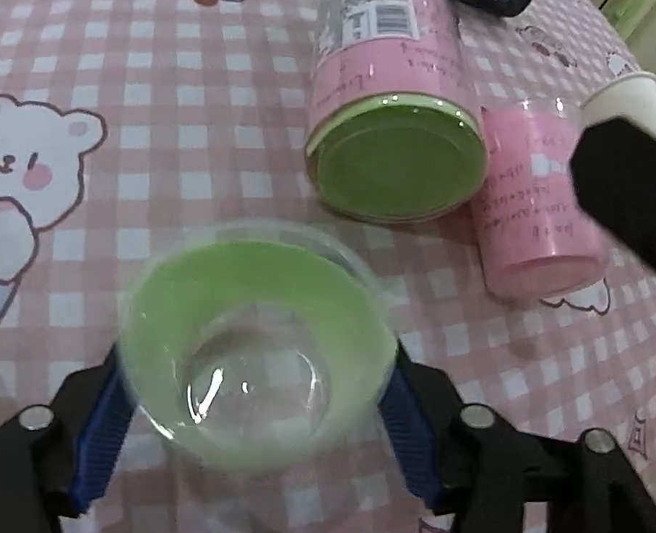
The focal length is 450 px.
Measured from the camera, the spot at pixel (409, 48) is 5.3 in away.
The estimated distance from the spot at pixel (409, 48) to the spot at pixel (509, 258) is 3.3 in.
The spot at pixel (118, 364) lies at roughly 3.7 in from the camera.
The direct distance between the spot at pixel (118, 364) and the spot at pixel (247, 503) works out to 2.6 in.
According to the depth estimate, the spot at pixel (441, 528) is 5.6 in from the camera.
